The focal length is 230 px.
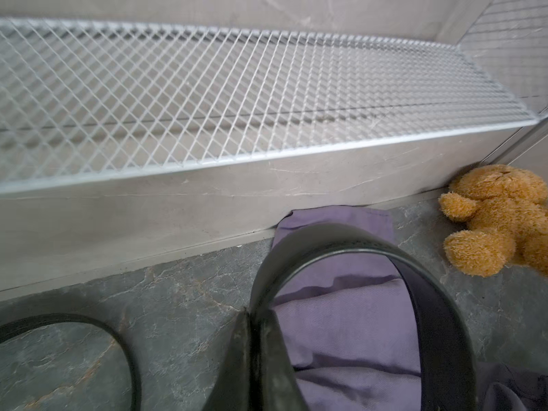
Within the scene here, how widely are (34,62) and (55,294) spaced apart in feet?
1.030

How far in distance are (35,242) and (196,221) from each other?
0.184 metres

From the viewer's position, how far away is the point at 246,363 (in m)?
0.070

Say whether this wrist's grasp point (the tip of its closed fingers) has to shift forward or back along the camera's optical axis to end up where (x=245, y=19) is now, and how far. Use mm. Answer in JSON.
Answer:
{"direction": "forward", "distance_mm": 60}

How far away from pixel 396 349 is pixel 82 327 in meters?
0.413

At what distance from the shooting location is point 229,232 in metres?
0.390

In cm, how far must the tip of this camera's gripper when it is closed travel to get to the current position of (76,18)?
18.3

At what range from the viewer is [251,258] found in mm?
379

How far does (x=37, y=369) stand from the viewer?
24.9cm

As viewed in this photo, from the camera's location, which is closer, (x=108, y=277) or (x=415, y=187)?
(x=108, y=277)

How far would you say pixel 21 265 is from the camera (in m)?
0.268

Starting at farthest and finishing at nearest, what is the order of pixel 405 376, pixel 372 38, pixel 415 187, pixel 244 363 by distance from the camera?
pixel 415 187 > pixel 405 376 > pixel 372 38 > pixel 244 363

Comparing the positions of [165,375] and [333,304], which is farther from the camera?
[333,304]

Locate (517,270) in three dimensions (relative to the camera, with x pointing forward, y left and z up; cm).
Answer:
(49.7, -47.8, -11.9)

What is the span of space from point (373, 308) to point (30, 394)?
42.5 cm

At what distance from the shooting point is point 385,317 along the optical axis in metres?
0.351

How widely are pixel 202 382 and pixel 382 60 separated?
0.362 meters

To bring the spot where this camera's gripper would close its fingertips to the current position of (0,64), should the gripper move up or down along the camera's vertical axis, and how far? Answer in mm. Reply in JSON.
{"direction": "up", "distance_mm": 106}

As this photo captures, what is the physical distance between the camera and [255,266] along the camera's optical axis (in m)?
0.374

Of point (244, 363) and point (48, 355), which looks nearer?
point (244, 363)

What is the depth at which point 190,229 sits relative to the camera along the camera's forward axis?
342 millimetres

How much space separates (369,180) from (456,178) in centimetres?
30.0

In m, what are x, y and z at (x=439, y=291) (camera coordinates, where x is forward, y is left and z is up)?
(0.103, -0.068, -0.033)

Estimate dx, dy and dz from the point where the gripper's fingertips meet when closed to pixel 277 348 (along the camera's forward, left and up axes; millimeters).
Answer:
(-22, -8, 4)

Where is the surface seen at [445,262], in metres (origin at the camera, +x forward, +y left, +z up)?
(0.467, -0.323, -0.100)

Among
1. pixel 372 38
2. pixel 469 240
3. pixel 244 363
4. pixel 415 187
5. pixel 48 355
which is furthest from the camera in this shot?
pixel 415 187

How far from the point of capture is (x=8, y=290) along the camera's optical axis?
278 mm
